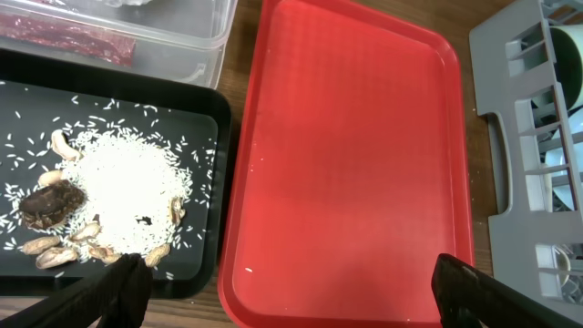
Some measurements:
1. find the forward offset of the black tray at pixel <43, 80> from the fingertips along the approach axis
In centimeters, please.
~20.2 centimeters
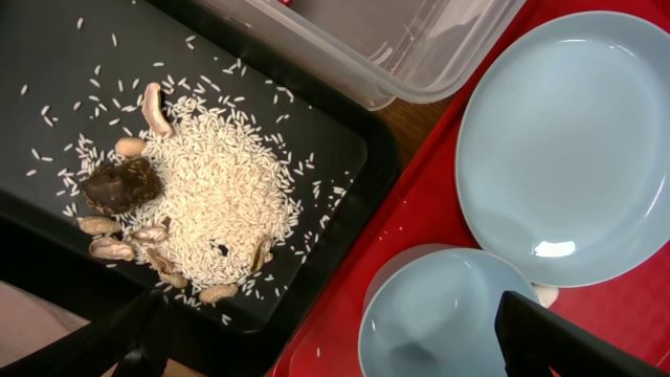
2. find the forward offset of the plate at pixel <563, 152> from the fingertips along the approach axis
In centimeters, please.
~16.1 centimeters
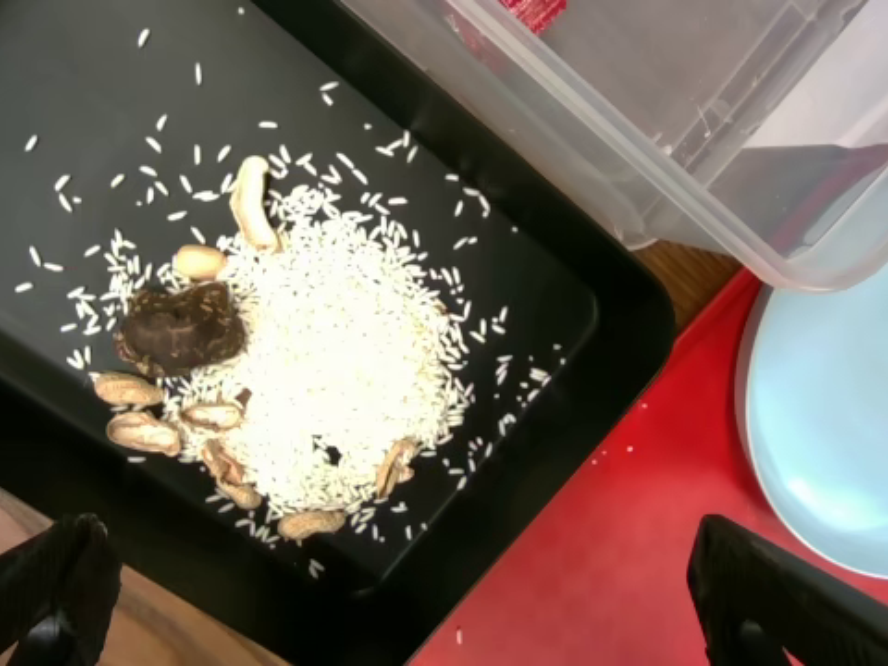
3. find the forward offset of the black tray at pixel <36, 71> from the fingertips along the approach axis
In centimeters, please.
~15.1 centimeters
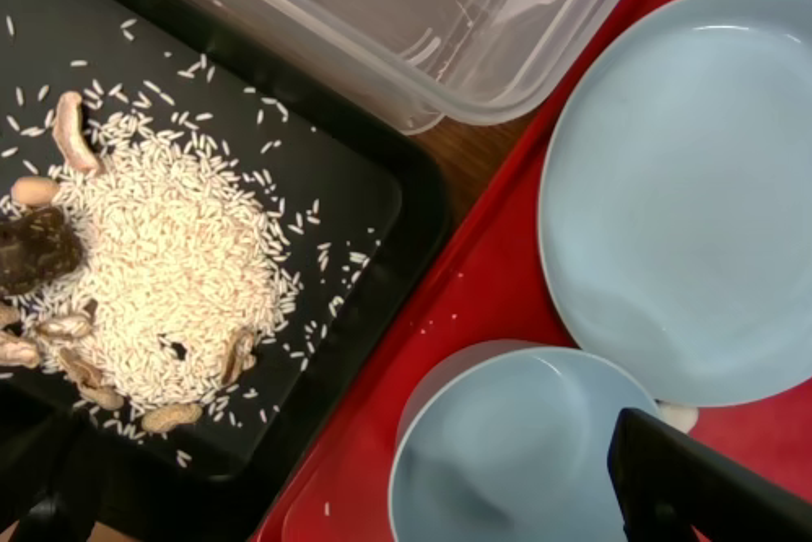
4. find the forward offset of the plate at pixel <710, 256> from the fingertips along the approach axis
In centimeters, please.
~15.4 centimeters
